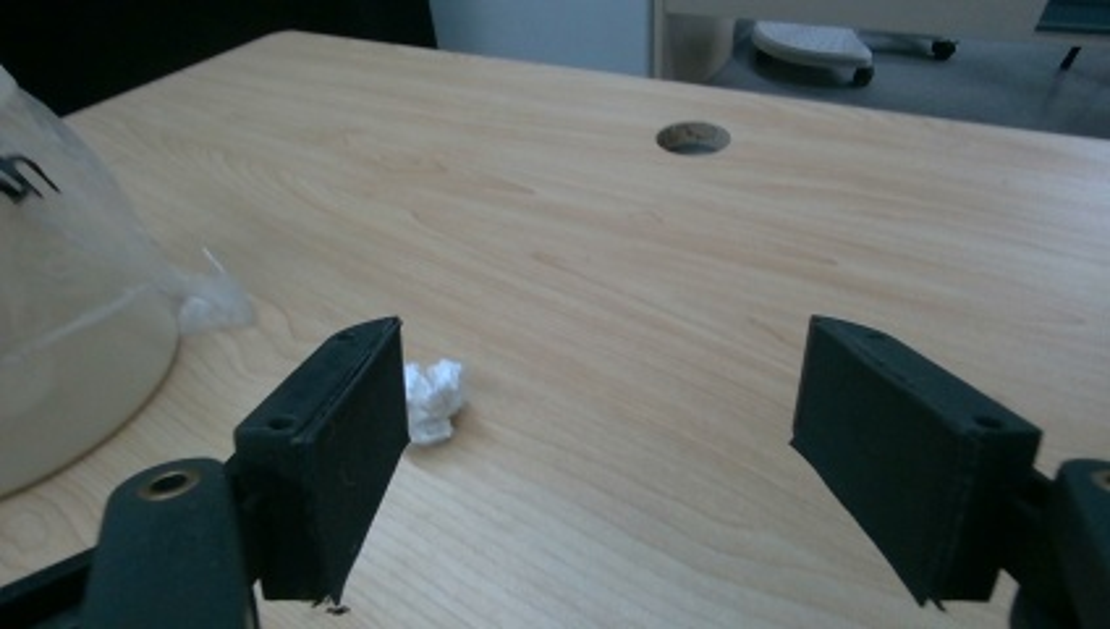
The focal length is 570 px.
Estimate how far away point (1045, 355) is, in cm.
23.0
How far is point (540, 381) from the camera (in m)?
0.245
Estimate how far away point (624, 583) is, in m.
0.182
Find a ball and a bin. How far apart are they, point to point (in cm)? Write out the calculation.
Ball: pixel (435, 397), depth ≈ 22.1 cm
Bin: pixel (64, 326), depth ≈ 20.8 cm
Gap in the image plane ≈ 13.8 cm
Depth gap = 22.1 - 20.8 = 1.3 cm
Total distance = sqrt(gap in the image plane^2 + depth gap^2) = sqrt(13.8^2 + 1.3^2) = 13.9 cm
